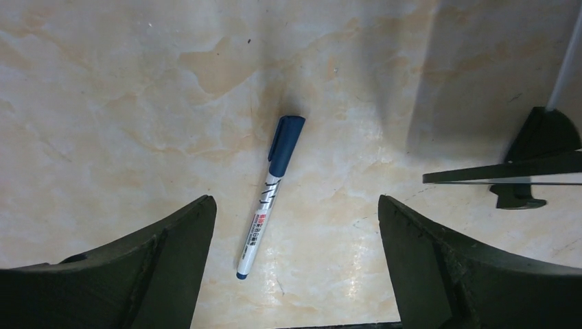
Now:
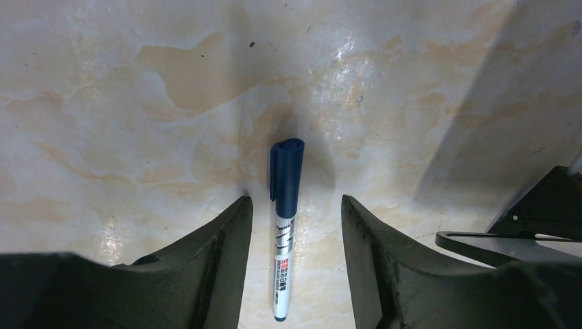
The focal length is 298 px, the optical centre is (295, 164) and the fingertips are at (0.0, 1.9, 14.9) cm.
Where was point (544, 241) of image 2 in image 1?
[541, 185]
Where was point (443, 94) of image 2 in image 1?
[405, 57]
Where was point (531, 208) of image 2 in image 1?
[521, 149]
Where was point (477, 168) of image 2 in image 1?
[459, 119]
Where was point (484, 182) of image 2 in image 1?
[470, 132]
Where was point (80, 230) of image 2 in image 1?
[151, 194]
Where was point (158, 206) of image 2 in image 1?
[201, 171]
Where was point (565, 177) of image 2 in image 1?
[542, 115]
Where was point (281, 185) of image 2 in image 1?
[279, 149]
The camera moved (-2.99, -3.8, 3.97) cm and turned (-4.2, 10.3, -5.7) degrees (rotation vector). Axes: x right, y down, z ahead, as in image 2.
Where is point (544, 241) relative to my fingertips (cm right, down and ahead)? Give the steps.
Match in image 1: (541, 185)
Lens distortion: small
Without the rotation = (541, 185) rotated by (4.2, -10.3, 5.7) degrees = (459, 181)
Shift in x = 459 - 544 = -85 px
Pixels from centre = 459 - 295 = 164 px
Depth = (focal length · move right - pixels from centre · move ahead) / shift = (298 · (-2.99) - 164 · 3.97) / (-85) = (-891.02 - 651.08) / (-85) = -1542.1 / (-85) = 18.1 cm
Right of the camera ≈ 15.4 cm
Down from the camera ≈ 4.8 cm
Offset = (right, down, depth) - fingertips = (15.4, 4.8, 18.1) - (0.0, 1.9, 14.9) = (15.4, 2.9, 3.2) cm
Would closing now pinch that exact spot? no
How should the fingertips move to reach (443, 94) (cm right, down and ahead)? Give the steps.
Match in image 1: (405, 57)
Lens distortion: small
Without the rotation = (405, 57) rotated by (4.2, -10.3, 5.7) degrees = (360, 47)
Shift in x = 360 - 443 = -83 px
Pixels from centre = 360 - 295 = 65 px
Depth = (focal length · move right - pixels from centre · move ahead) / shift = (298 · (-2.99) - 65 · 3.97) / (-83) = (-891.02 - 258.05) / (-83) = -1149.07 / (-83) = 13.8 cm
Right of the camera = (x - centre x) · depth / focal length = (443 - 295) · 13.8 / 298 = 6.9 cm
Down from the camera = (y - centre y) · depth / focal length = (94 - 164) · 13.8 / 298 = -3.2 cm
Offset = (right, down, depth) - fingertips = (6.9, -3.2, 13.8) - (0.0, 1.9, 14.9) = (6.9, -5.1, -1.1) cm
Would closing now pinch that exact spot? no
